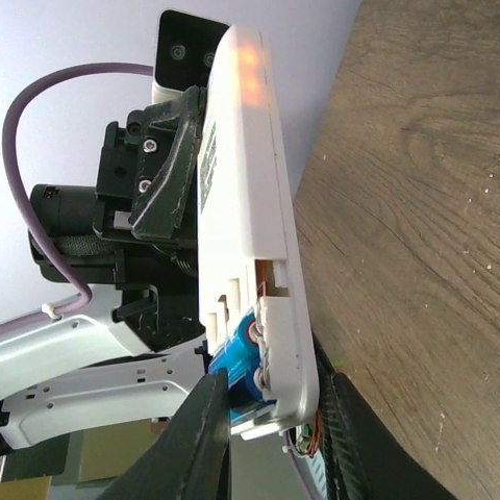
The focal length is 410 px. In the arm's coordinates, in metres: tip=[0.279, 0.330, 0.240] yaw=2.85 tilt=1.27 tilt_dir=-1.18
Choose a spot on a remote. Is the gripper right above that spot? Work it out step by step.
Remote: pixel (249, 188)
Spot straight below the gripper: (293, 396)
Error right in the picture ≈ 0.003 m
Error up in the picture ≈ 0.051 m
Picture right, in the arm's axes = (cos(yaw), sin(yaw)) = (cos(2.85), sin(2.85)) = (-0.958, 0.287)
Picture up, in the arm's axes = (-sin(yaw), cos(yaw)) = (-0.287, -0.958)
Move = error right × picture right + error up × picture up = 0.003 × (-0.958, 0.287) + 0.051 × (-0.287, -0.958) = (-0.018, -0.048) m
New position = tip + move = (0.279, 0.330) + (-0.018, -0.048) = (0.261, 0.282) m
Length of the move = √((-0.018)² + (-0.048)²) = 0.051 m
Lined up (within 0.02 m)? 0.051 ≥ 0.02, so no
